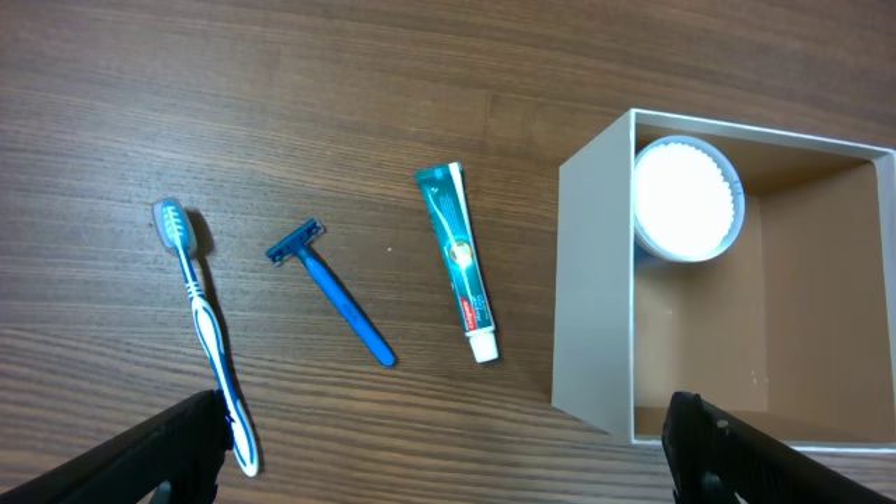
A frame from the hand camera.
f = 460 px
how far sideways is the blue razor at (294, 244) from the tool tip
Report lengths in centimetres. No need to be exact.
left: 10

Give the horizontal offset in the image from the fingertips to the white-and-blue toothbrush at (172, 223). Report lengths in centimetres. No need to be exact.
left: 17

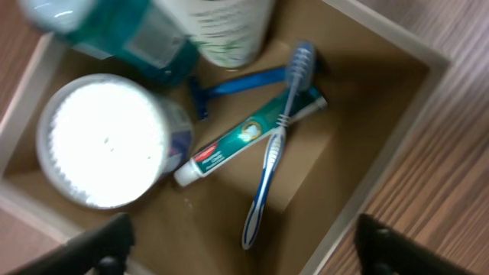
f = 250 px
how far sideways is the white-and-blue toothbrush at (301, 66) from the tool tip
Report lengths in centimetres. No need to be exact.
right: 4

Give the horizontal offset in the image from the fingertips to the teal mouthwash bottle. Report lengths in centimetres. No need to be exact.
left: 6

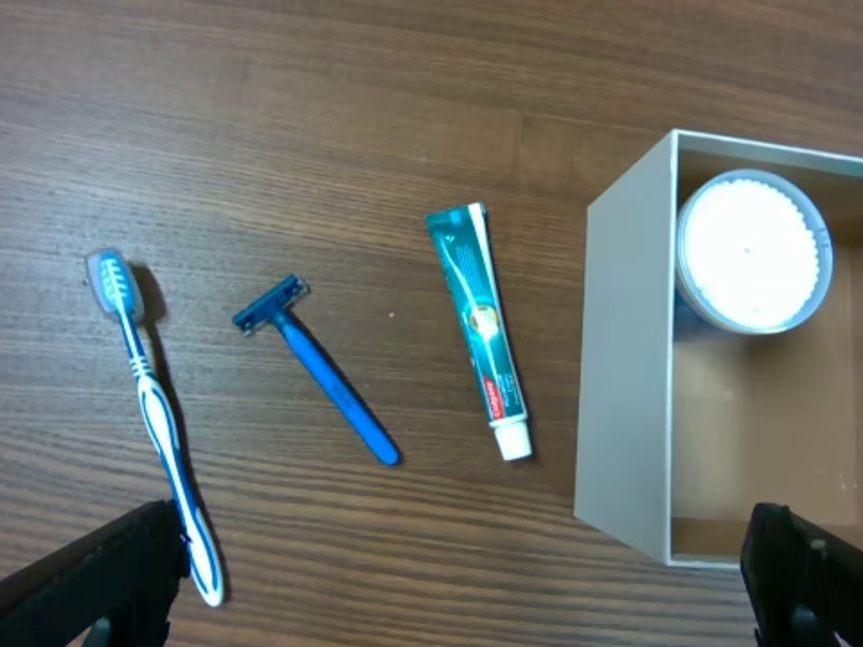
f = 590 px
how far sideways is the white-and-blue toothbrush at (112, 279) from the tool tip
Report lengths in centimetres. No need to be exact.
left: 17

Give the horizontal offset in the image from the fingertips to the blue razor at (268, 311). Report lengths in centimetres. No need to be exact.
left: 10

